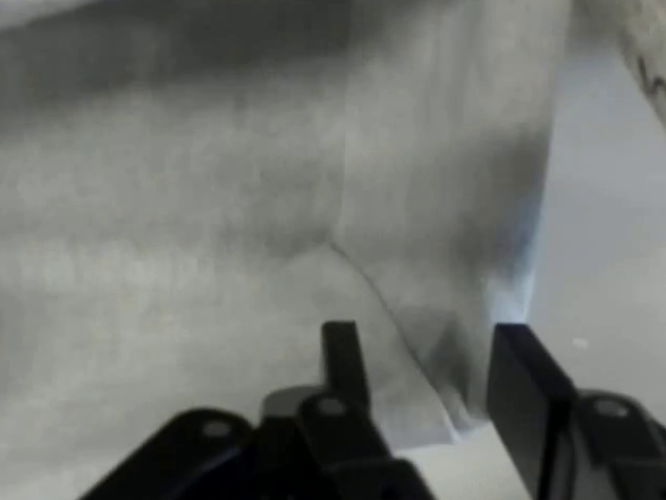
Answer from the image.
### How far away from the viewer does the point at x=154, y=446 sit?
112 millimetres

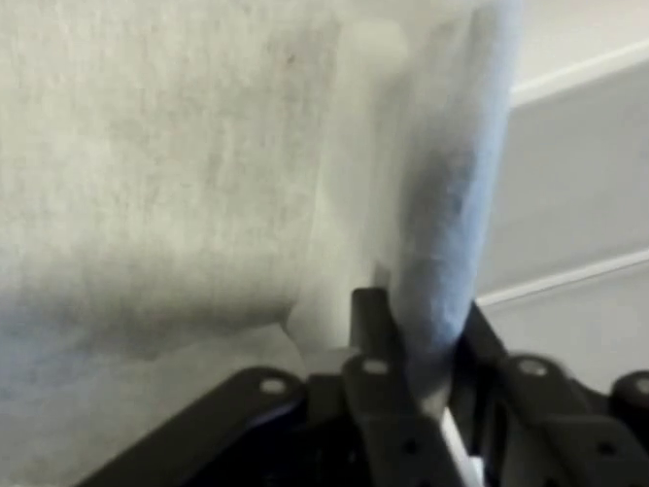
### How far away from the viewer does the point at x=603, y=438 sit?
101 millimetres

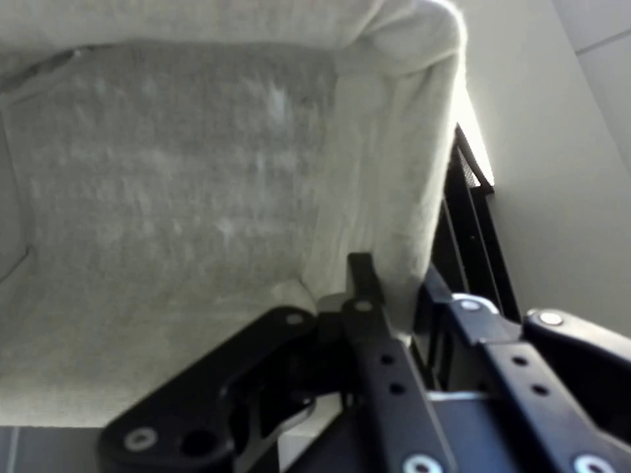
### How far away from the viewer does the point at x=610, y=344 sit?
111 millimetres

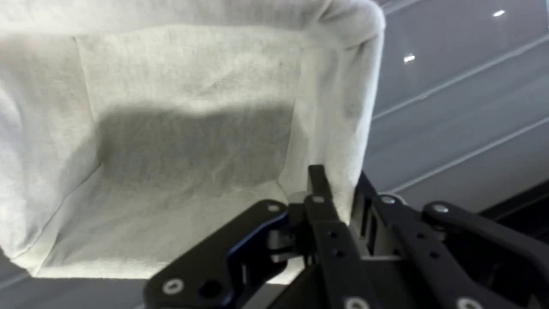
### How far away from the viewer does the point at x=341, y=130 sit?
134 millimetres

